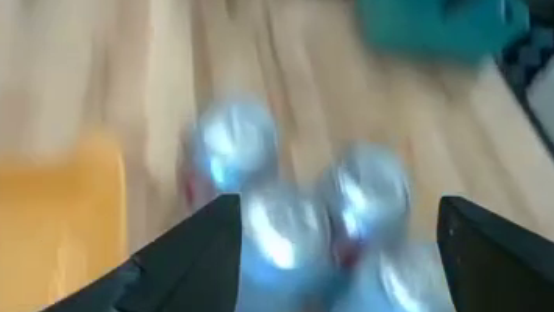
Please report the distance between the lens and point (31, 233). 37.1 cm
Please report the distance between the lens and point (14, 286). 34.7 cm
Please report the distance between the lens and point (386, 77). 59.6 cm
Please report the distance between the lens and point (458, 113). 58.7 cm
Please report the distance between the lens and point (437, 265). 29.1 cm
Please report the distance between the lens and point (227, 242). 9.0 cm
